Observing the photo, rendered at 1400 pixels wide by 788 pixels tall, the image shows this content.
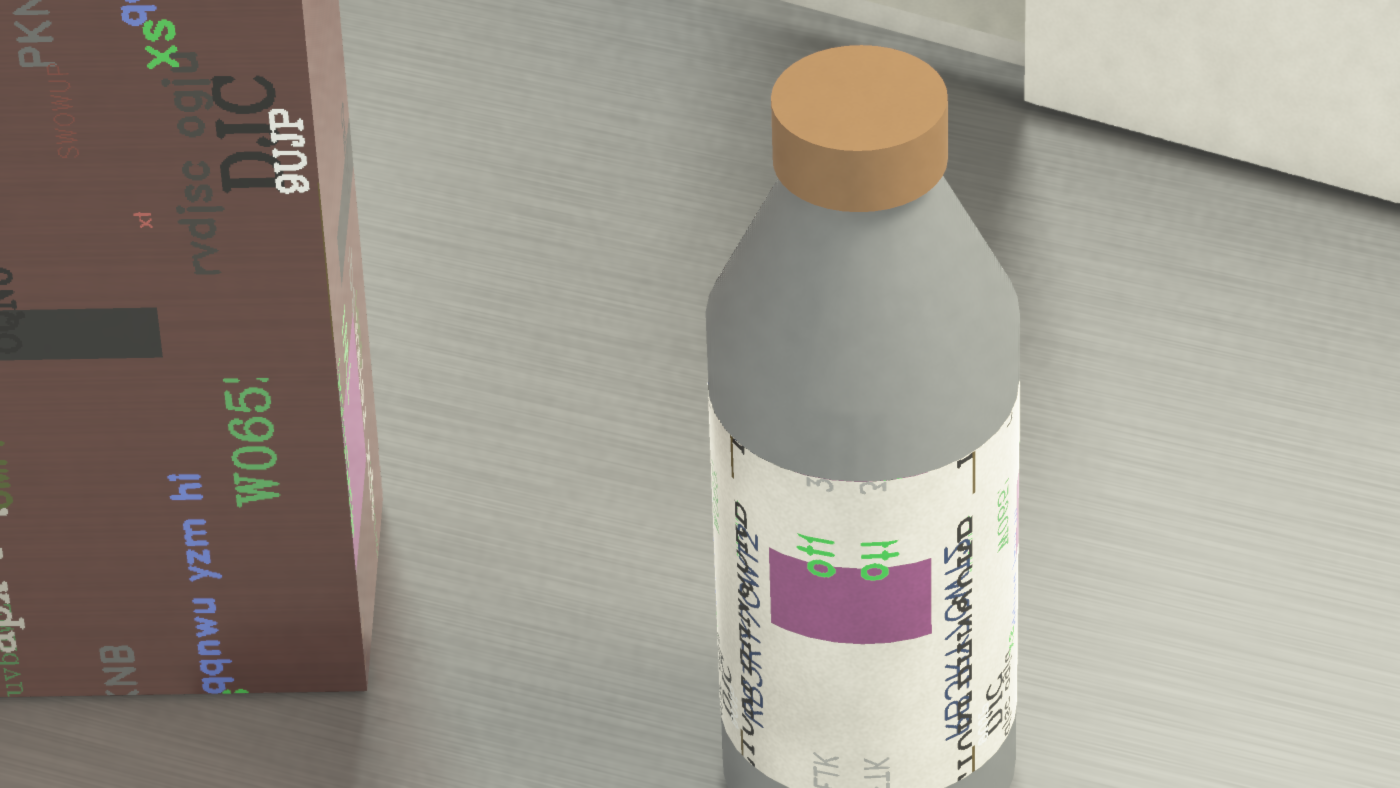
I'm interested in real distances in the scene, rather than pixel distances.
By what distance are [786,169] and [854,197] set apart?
0.044 feet

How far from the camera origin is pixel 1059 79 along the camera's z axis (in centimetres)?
117.0

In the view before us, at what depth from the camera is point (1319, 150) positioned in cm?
114.8

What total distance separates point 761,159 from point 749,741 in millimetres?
204

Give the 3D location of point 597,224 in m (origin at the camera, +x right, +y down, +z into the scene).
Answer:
(-0.022, -0.036, 1.154)

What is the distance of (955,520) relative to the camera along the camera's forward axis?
3.146 feet

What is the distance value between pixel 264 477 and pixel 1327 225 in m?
0.257

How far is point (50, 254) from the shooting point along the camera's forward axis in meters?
0.977

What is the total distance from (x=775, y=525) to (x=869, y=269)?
0.055 metres

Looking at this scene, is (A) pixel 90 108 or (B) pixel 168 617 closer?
(A) pixel 90 108

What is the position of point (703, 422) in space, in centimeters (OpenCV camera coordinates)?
(0.1, 0.6, 110.3)

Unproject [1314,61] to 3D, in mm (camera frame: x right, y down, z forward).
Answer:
(127, -69, 1135)

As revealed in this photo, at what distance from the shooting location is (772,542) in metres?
0.963

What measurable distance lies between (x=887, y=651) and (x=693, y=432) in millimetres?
139

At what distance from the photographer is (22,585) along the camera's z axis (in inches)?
40.45

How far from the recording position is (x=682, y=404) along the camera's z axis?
1.108 metres

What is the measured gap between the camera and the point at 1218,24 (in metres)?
1.141

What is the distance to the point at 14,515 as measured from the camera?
1016 mm

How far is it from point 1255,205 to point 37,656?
28.3cm
